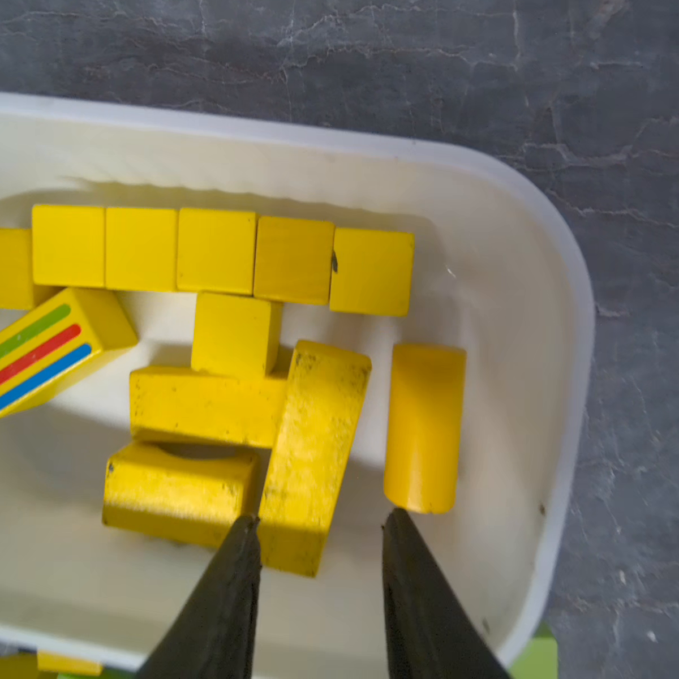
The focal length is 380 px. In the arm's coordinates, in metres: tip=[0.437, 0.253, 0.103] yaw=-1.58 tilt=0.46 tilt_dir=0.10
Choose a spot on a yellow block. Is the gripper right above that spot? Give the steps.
Yellow block: at (331, 373)
Spot straight below the gripper: (326, 461)
Offset right in the image ≈ 0.002 m
Offset up in the image ≈ 0.034 m
Image right, in the arm's axes = (cos(yaw), sin(yaw)) = (cos(-1.58), sin(-1.58)) = (-0.009, -1.000)
Image up, in the arm's axes = (-sin(yaw), cos(yaw)) = (1.000, -0.009)
Move = offset right × image right + offset up × image up = 0.002 × (-0.009, -1.000) + 0.034 × (1.000, -0.009) = (0.034, -0.002) m
Goal = tip + move = (0.437, 0.253) + (0.034, -0.002) = (0.471, 0.251) m
Distance to move = √(0.034² + (-0.002)²) = 0.034 m
Lined up (within 0.02 m)? 0.034 ≥ 0.02, so no
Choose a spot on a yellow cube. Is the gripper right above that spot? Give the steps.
Yellow cube: at (372, 265)
Spot straight below the gripper: (326, 461)
Offset right in the image ≈ 0.017 m
Offset up in the image ≈ 0.074 m
Image right, in the arm's axes = (cos(yaw), sin(yaw)) = (cos(-1.58), sin(-1.58)) = (-0.009, -1.000)
Image up, in the arm's axes = (-sin(yaw), cos(yaw)) = (1.000, -0.009)
Move = offset right × image right + offset up × image up = 0.017 × (-0.009, -1.000) + 0.074 × (1.000, -0.009) = (0.074, -0.018) m
Goal = tip + move = (0.437, 0.253) + (0.074, -0.018) = (0.511, 0.235) m
Distance to move = √(0.074² + (-0.018)²) = 0.076 m
Lined up (within 0.02 m)? 0.076 ≥ 0.02, so no
